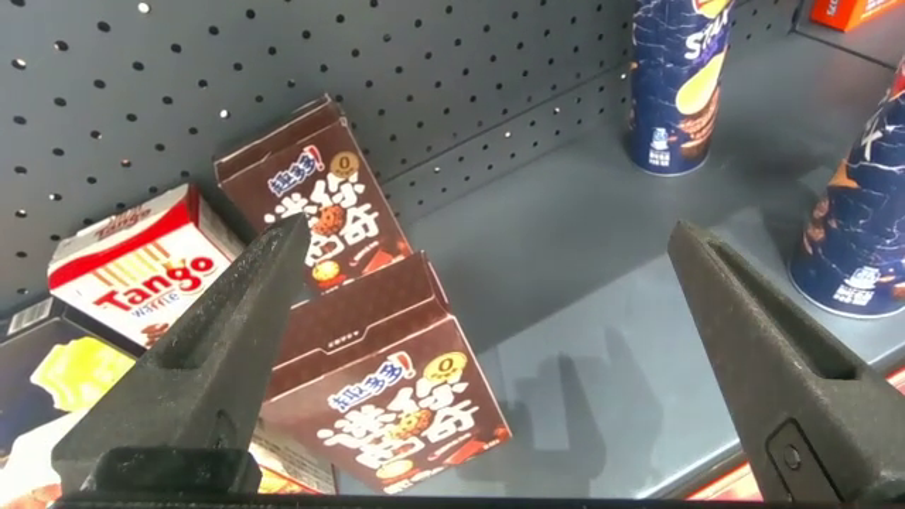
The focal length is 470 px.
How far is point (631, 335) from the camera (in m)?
0.327
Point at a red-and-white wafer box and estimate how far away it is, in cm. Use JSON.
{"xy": [139, 263], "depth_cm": 30.6}
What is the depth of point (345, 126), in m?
0.316
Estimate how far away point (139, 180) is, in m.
0.330
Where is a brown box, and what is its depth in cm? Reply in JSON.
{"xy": [382, 400], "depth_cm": 20.9}
